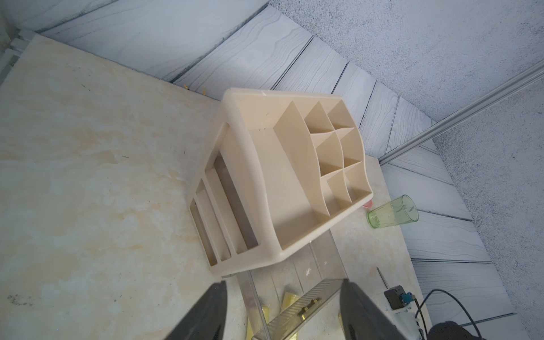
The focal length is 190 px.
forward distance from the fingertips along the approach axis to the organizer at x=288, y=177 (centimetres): 16.1
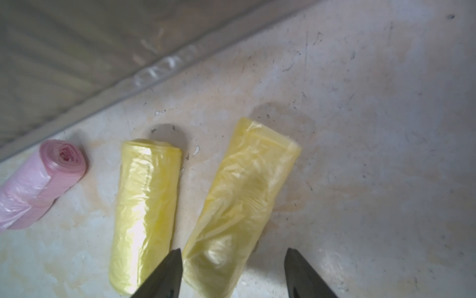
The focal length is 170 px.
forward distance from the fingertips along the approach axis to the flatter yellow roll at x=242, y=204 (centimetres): 0.9
